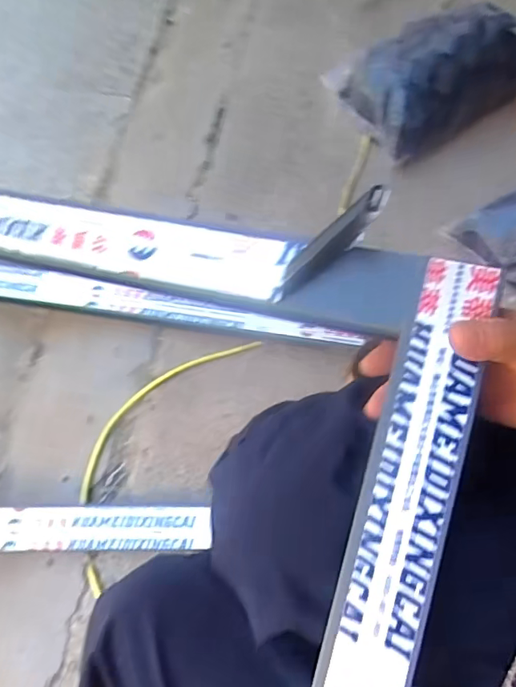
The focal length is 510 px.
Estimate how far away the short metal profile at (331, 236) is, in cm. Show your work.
Edge pixels: (274, 293), (389, 192)
Actual span ≈ 9.2 cm
Apparent span = √((389 − 274)² + (293 − 192)²) = 153 px
Depth = focal length × actual span ÷ apparent span = 510 × 9.2 ÷ 153 = 30.7 cm
